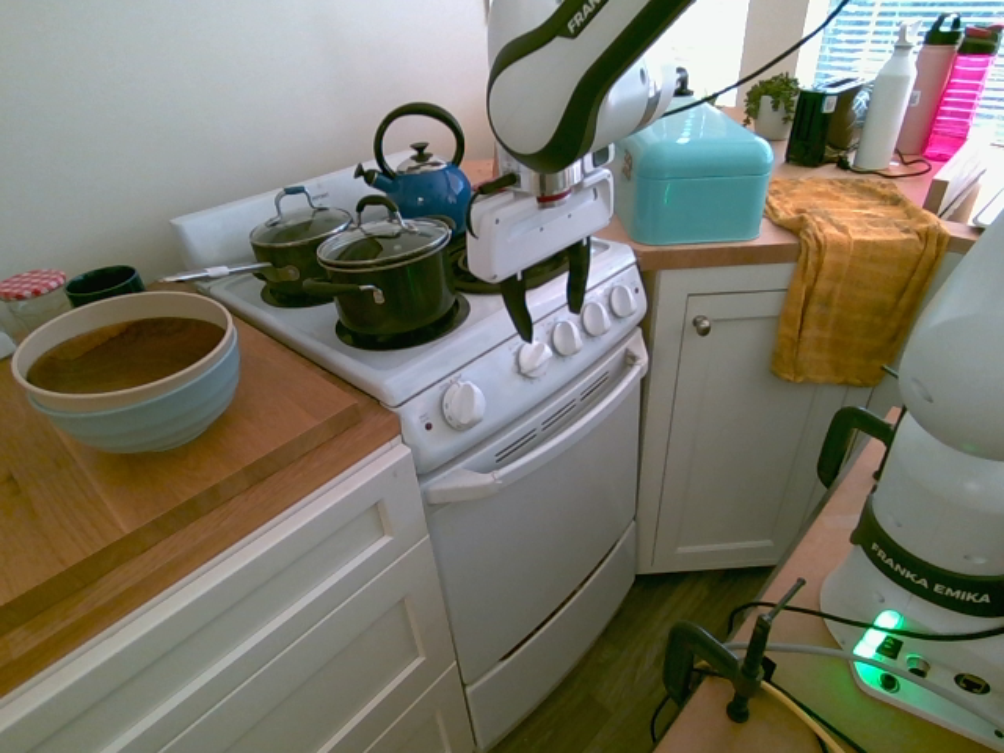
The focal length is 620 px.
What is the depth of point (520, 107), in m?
0.468
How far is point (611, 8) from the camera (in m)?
0.407
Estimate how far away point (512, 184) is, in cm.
62.5
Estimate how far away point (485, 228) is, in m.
0.610
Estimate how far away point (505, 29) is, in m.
0.549
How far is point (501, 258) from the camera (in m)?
0.634
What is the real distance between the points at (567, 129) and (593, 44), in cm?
6.0
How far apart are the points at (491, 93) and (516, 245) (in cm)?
18.1
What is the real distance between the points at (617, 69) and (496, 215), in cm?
20.8
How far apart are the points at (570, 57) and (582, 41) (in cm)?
1.4
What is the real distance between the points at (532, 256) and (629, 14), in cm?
28.7
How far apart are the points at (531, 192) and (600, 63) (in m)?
0.203
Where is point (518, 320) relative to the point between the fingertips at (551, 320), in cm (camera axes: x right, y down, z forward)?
-4.1, 0.4, -3.9
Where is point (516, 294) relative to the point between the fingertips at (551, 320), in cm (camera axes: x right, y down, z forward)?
-4.4, -2.3, -7.3
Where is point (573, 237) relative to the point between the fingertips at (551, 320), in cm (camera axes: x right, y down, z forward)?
2.0, -8.8, -5.5
